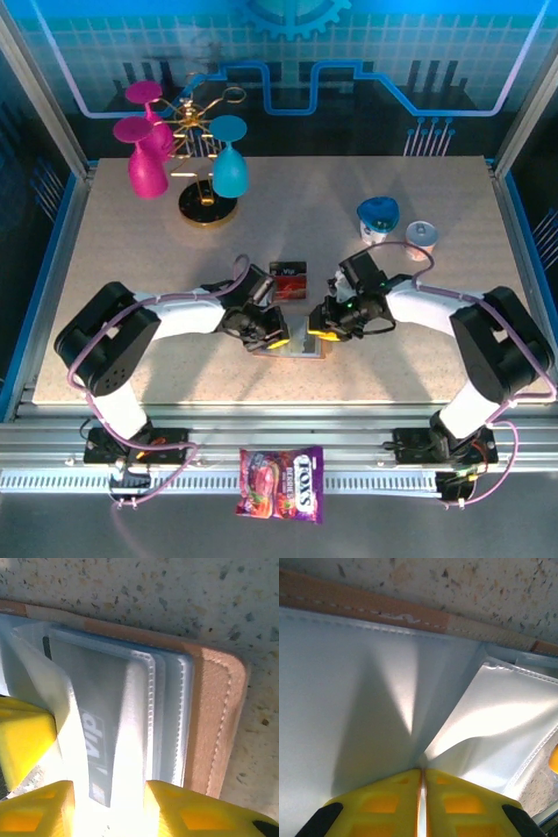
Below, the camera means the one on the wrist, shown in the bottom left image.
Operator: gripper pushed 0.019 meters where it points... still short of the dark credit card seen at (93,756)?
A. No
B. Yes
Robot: B
